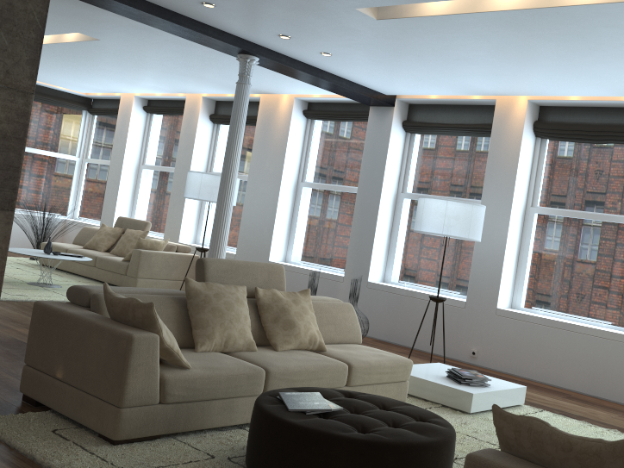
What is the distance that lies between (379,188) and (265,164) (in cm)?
213

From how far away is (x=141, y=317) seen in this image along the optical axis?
4066 millimetres

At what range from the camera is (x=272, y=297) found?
542 centimetres

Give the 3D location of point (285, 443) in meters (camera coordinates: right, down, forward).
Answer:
(-0.12, 0.96, 3.57)

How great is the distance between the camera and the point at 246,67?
7897 millimetres

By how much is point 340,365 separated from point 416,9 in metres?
2.79

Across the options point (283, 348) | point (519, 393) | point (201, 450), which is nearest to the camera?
point (201, 450)

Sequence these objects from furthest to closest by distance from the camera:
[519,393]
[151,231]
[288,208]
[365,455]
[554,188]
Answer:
[151,231] > [288,208] > [554,188] > [519,393] > [365,455]

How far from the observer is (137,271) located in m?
10.3

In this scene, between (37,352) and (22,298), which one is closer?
(37,352)

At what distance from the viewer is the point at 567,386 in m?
7.70

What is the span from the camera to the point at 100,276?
10869 millimetres

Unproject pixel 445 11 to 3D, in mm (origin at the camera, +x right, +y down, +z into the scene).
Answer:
(1009, -1686, 5698)

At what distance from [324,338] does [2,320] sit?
3134 millimetres

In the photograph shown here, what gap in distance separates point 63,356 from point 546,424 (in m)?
2.80

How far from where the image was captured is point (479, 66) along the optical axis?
23.4 ft

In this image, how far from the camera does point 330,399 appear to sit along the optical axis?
4.18 meters

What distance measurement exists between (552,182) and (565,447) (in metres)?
6.37

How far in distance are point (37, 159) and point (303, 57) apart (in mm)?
7944

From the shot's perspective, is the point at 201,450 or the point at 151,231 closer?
the point at 201,450

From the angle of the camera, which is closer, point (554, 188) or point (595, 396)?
point (595, 396)

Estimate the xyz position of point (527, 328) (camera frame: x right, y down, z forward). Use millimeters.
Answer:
(2299, 1010, 8047)

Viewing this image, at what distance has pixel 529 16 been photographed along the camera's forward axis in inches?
212
